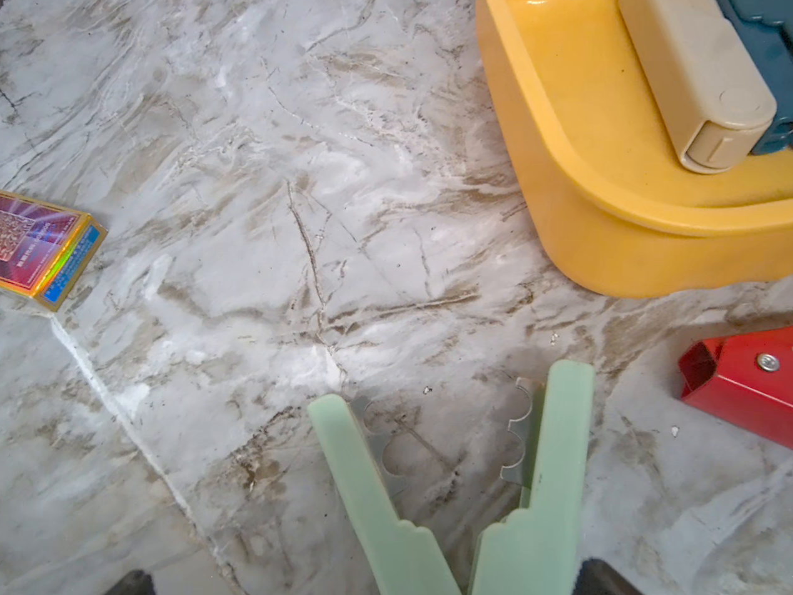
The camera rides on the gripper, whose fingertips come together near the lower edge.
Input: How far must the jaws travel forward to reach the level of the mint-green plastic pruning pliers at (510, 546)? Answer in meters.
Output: 0.039 m
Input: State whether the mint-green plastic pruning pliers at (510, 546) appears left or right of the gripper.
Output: right
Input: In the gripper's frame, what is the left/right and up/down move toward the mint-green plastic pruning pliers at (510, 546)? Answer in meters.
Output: right 0.053 m; down 0.035 m
